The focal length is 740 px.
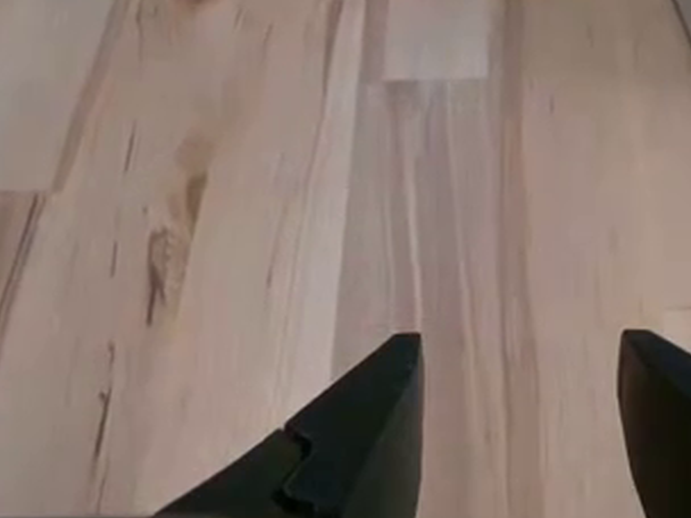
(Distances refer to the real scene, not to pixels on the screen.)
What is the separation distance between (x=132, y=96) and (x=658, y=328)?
0.18m

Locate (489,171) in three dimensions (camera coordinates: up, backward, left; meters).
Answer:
(0.027, -0.219, -0.044)

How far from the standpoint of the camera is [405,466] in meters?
0.09

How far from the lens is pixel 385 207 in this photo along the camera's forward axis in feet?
0.71

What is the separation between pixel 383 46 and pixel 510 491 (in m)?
0.16

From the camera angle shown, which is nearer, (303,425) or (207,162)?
(303,425)

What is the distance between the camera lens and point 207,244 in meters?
0.22

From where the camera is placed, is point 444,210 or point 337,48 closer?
point 444,210

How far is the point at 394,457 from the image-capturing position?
8.1cm

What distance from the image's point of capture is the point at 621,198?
0.677ft

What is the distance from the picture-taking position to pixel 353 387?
0.283ft

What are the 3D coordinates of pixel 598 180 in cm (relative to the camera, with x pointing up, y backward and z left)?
(2.3, -21.1, -7.6)

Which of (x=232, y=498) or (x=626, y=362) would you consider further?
(x=626, y=362)

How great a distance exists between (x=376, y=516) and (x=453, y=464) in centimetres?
10.6

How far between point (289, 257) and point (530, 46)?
11.2 centimetres

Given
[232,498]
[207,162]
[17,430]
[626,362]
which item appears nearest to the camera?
[232,498]

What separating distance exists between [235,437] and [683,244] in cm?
13.0

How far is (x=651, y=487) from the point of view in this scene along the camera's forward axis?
87mm

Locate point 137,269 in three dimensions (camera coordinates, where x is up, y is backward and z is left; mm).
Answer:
(-3, -219, 58)

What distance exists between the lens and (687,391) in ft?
0.26

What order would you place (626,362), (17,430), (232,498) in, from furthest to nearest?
1. (17,430)
2. (626,362)
3. (232,498)

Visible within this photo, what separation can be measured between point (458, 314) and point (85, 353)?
9.9cm

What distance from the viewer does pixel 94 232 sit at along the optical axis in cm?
22.9
